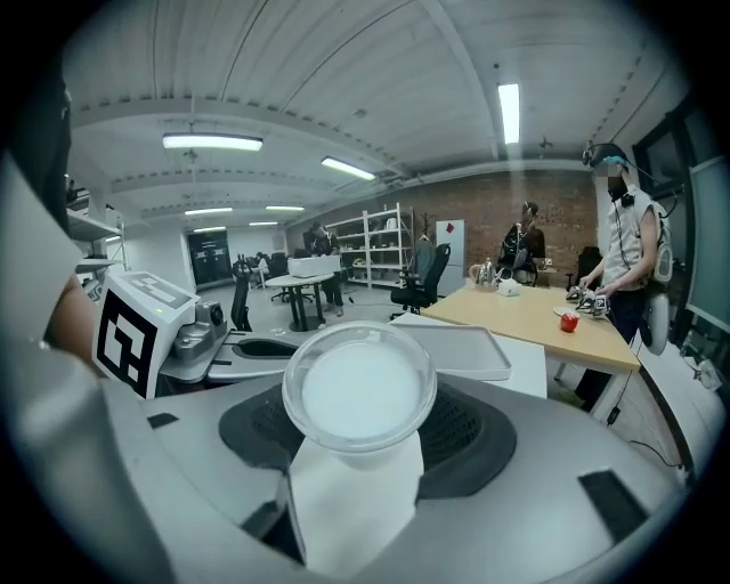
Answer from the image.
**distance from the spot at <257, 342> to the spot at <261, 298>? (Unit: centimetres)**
485.0

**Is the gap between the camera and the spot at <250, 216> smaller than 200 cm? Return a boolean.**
False

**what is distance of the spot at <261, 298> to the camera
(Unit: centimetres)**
420.1

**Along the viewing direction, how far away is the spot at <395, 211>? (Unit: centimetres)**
347.9

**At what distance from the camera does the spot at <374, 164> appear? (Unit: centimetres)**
315.7

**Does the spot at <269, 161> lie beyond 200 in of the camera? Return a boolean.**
False

